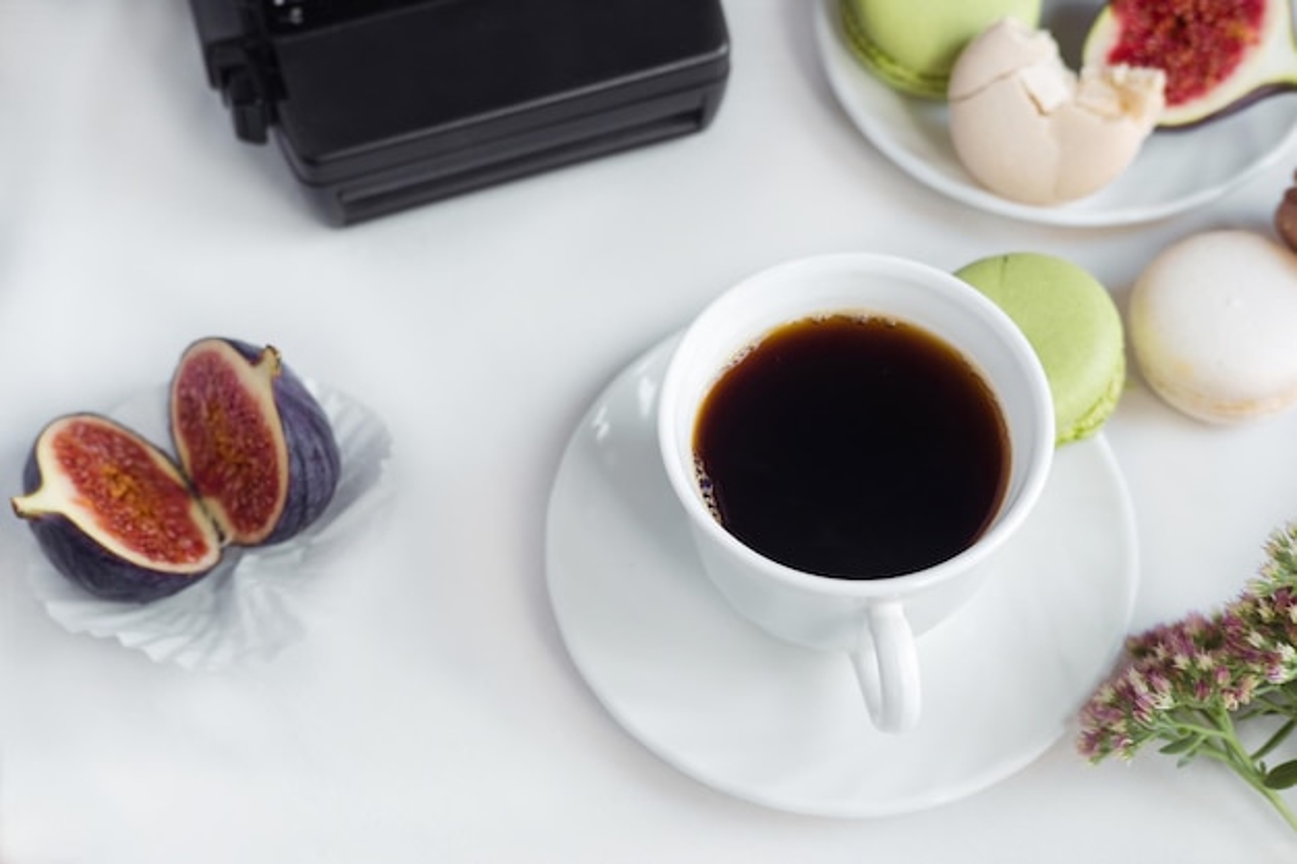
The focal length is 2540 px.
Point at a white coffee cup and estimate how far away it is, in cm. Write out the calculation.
Pixel: (865, 599)
Edges: (852, 255), (881, 728)
Size in pixels = √((881 - 852)² + (728 - 255)²) = 474 px
Real size ≈ 11.0 cm
Distance from the camera = focal length × real size / size in pixels = 2540 × 11.0 / 474 = 58.9 cm
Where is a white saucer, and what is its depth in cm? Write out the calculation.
Pixel: (813, 693)
Edges: (552, 597), (1107, 672)
Size in pixels = √((1107 - 552)² + (672 - 597)²) = 560 px
Real size ≈ 13.8 cm
Distance from the camera = focal length × real size / size in pixels = 2540 × 13.8 / 560 = 62.6 cm
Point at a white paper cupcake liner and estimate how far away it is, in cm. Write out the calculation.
Pixel: (243, 577)
Edges: (69, 630), (388, 456)
Size in pixels = √((388 - 69)² + (630 - 456)²) = 363 px
Real size ≈ 9.2 cm
Distance from the camera = focal length × real size / size in pixels = 2540 × 9.2 / 363 = 64.4 cm
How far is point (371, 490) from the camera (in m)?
0.66
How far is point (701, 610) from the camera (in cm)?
63.1
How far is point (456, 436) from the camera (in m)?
0.67
